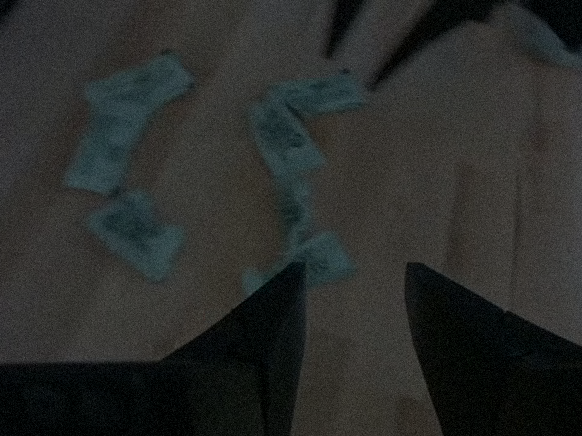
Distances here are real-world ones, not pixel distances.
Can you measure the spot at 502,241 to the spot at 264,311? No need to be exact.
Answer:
approx 0.21 m
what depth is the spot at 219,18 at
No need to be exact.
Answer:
Depth: 0.29 m.
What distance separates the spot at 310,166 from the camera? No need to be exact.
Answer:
Estimated at 0.25 m.
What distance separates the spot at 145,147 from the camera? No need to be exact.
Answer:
It's 0.24 m away.
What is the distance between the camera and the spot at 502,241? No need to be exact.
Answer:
I'd estimate 0.24 m.
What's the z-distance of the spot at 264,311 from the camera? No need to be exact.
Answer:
I'd estimate 0.08 m.
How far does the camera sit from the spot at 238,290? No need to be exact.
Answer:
Depth: 0.21 m.
